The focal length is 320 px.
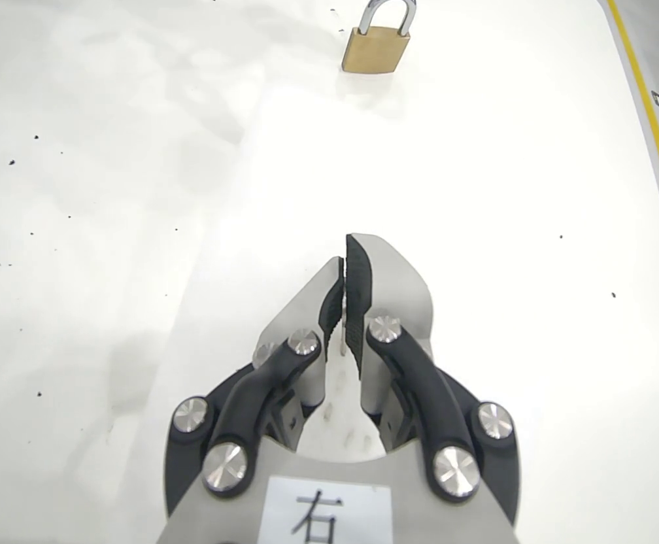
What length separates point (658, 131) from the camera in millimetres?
1562

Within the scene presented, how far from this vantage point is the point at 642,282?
251 mm

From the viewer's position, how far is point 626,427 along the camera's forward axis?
21.5 centimetres

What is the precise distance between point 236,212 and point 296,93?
10.5cm

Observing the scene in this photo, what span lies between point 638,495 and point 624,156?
0.966ft

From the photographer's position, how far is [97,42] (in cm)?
20.2

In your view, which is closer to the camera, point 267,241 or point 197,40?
point 267,241

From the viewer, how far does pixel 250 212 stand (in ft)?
0.640

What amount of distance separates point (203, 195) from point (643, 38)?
316.0 cm

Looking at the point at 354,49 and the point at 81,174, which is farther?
the point at 354,49

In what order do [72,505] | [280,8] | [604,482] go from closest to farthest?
[72,505] → [604,482] → [280,8]

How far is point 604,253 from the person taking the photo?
248 millimetres

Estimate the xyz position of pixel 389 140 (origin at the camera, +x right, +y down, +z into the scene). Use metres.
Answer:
(0.047, -0.100, 0.229)

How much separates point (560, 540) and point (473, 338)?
0.453ft

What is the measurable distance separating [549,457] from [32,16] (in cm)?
48.0

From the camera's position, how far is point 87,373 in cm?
15.8

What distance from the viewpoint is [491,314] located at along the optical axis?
211 mm

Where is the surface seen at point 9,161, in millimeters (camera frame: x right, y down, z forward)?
(-198, -67, 173)

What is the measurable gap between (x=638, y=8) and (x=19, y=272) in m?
3.630

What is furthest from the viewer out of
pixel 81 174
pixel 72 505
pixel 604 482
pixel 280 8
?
pixel 280 8

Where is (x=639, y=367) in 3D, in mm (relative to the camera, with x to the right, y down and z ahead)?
(243, 75, 230)

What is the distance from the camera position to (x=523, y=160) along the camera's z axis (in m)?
0.251

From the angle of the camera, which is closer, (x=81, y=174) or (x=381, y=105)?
(x=81, y=174)
